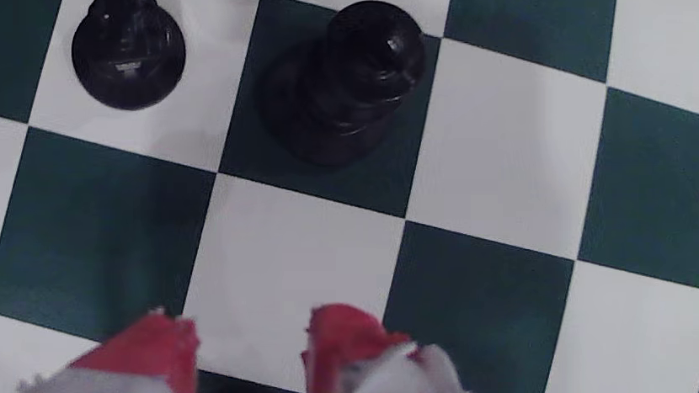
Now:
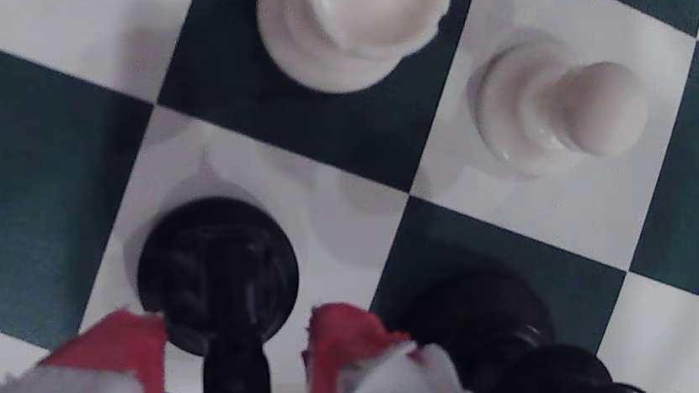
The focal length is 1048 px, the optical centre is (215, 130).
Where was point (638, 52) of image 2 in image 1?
out of view
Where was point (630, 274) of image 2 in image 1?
[445, 40]
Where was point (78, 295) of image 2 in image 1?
[31, 77]
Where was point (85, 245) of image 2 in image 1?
[34, 46]
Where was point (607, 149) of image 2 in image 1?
out of view
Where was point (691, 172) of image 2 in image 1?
out of view
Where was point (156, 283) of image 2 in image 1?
[80, 43]
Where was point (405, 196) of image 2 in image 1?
out of view
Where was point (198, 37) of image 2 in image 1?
out of view
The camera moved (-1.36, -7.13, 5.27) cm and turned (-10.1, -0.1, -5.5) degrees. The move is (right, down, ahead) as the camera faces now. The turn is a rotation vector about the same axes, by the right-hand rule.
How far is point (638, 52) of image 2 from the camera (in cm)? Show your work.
In image 1: out of view, so can't triangulate
Estimated depth ≈ 14.7 cm
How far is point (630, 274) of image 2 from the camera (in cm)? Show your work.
In image 1: (445, 40)
Lens distortion: too large to triangulate
Estimated depth ≈ 14.8 cm
